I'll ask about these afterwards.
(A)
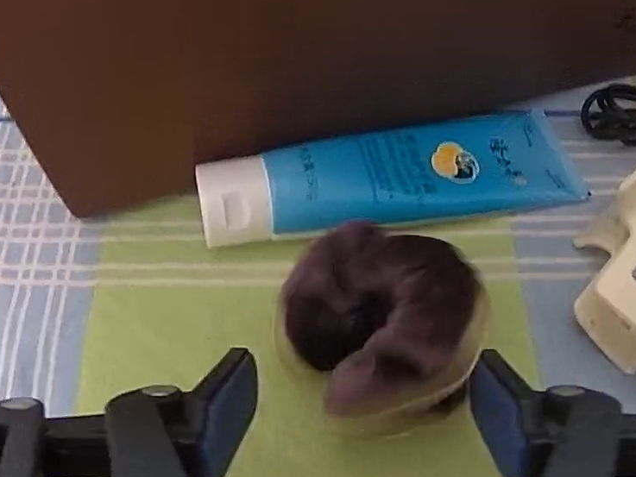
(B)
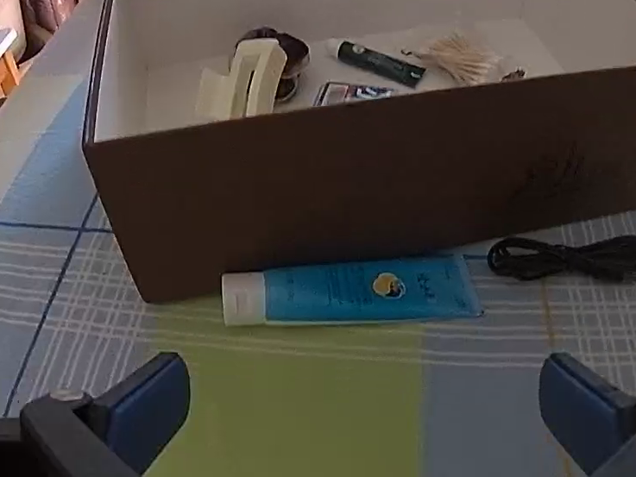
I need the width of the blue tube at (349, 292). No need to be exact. Around 4 centimeters across.
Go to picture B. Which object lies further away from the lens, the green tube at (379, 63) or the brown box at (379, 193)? It would be the green tube.
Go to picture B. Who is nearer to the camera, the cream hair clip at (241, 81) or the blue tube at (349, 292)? That would be the blue tube.
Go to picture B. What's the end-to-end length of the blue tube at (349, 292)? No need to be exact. Around 14 centimeters long.
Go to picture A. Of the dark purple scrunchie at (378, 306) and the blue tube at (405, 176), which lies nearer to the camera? The dark purple scrunchie is in front.
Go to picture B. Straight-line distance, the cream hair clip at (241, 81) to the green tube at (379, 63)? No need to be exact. Around 12 centimeters, point to point.
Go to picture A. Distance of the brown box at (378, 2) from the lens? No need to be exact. About 18 centimeters.
